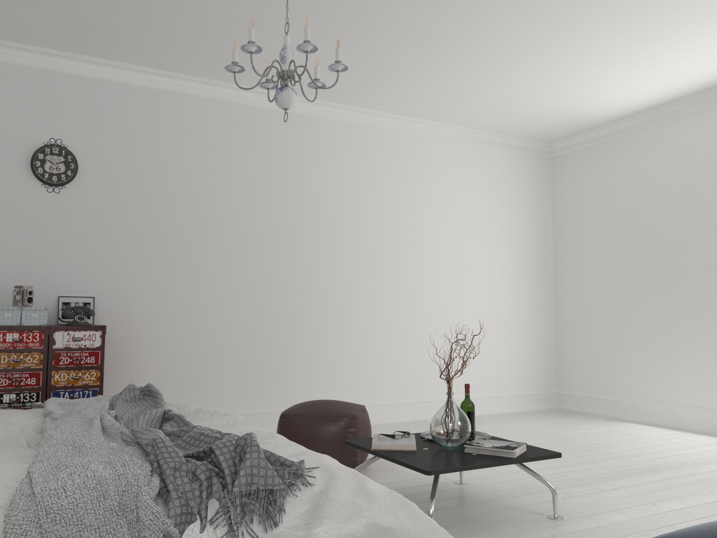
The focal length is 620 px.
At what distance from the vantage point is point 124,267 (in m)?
4.94

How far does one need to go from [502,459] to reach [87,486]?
6.55 ft

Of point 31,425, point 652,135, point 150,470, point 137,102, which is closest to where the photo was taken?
point 150,470

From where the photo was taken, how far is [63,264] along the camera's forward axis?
4.74 metres

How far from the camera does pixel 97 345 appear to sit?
4.55 m

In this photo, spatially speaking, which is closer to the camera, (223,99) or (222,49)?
(222,49)

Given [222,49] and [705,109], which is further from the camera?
[705,109]

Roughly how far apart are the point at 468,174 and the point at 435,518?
14.2 feet

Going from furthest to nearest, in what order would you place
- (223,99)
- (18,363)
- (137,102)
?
(223,99) → (137,102) → (18,363)

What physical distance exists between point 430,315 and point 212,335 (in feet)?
7.34

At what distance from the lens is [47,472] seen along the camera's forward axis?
167 cm

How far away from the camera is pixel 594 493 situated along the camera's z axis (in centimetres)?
352

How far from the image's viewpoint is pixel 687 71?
5.12 m

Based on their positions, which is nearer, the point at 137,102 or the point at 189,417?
the point at 189,417

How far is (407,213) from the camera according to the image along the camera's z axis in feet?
20.5

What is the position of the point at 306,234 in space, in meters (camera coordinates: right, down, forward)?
(-0.48, -0.32, 5.71)

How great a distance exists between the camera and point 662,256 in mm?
5934

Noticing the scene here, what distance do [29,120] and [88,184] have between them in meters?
0.62

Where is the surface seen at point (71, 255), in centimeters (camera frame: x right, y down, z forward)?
(-220, -10, 477)

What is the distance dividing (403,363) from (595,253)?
7.93 feet

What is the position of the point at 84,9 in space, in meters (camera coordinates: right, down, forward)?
(-1.82, -1.72, 4.12)

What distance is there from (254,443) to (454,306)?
487 cm

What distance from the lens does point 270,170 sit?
5594mm
